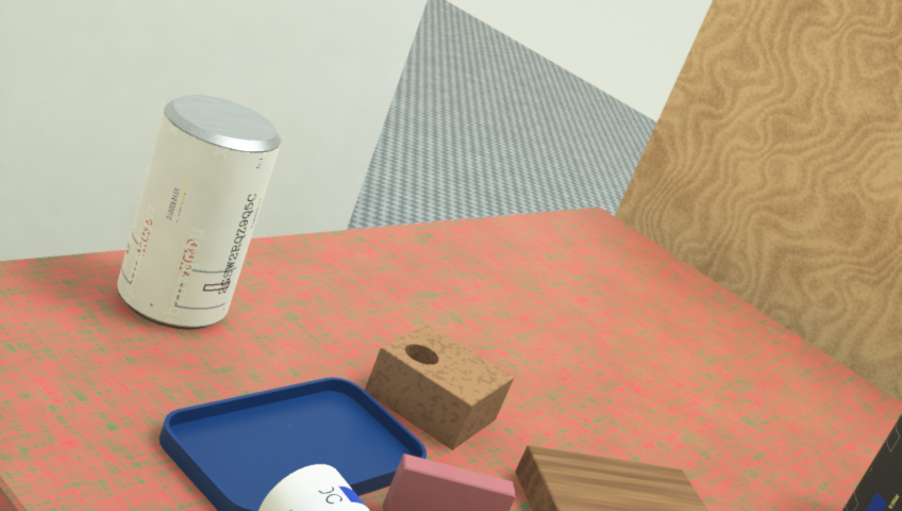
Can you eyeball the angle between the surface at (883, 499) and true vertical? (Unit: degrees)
approximately 0°
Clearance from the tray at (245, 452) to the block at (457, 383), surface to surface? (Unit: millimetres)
approximately 14 mm
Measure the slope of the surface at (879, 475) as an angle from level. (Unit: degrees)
approximately 90°
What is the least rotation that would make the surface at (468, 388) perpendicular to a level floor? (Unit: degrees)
approximately 90°
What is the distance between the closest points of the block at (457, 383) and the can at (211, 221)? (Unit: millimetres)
approximately 94 mm
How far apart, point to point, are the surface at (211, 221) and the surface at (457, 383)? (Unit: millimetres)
approximately 165 mm
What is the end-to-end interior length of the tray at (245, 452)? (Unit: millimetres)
approximately 126 mm
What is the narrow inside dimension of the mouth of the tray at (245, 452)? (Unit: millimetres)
approximately 75 mm
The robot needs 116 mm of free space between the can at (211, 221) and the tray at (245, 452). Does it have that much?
no
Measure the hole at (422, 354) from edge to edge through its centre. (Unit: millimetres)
approximately 21 mm
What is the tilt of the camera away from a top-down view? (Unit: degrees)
approximately 67°
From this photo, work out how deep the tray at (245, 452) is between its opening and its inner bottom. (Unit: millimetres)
approximately 8 mm
